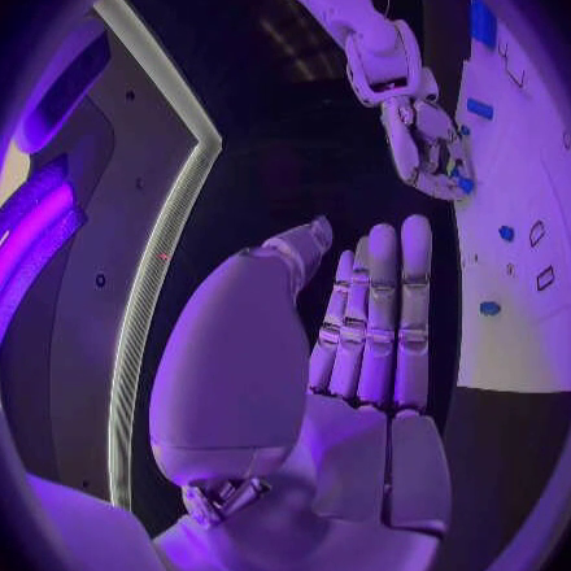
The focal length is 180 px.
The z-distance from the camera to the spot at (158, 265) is 1.074 m.
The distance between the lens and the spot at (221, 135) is 1.423 m.
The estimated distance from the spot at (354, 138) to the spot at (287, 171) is 0.433 m.
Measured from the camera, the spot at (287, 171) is 0.960 m away.
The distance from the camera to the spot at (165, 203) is 1.099 m.
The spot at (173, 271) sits 1.110 m from the camera.
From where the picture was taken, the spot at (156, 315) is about 1.057 m away.
